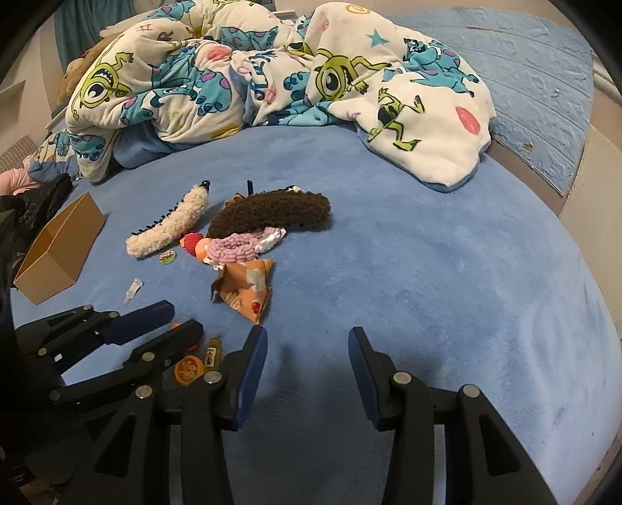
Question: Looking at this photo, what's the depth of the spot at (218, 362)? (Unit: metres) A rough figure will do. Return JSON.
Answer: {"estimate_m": 0.15}

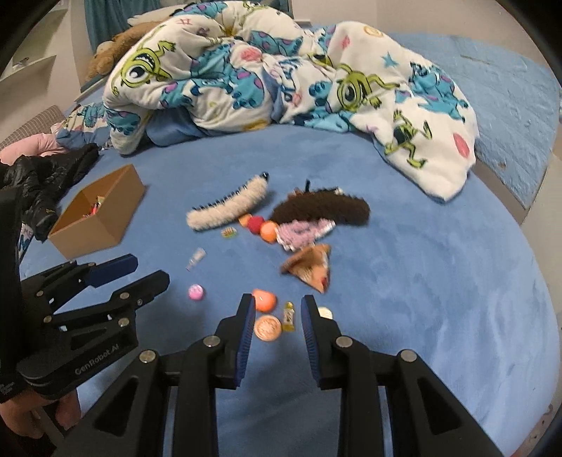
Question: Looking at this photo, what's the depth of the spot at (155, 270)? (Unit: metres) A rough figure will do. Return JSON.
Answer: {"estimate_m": 0.26}

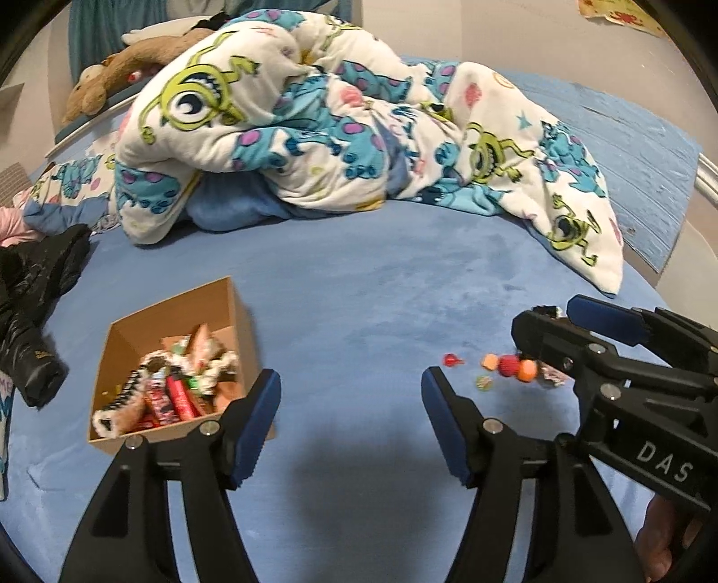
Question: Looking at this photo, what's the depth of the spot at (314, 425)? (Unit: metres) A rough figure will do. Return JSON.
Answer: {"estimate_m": 0.25}

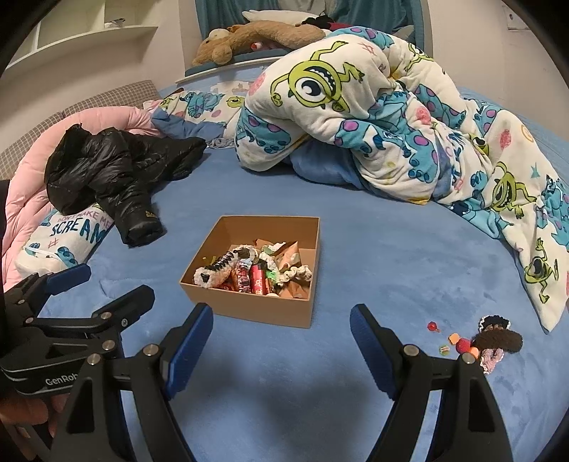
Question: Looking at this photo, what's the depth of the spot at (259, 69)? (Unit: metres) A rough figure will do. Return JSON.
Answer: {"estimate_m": 0.93}

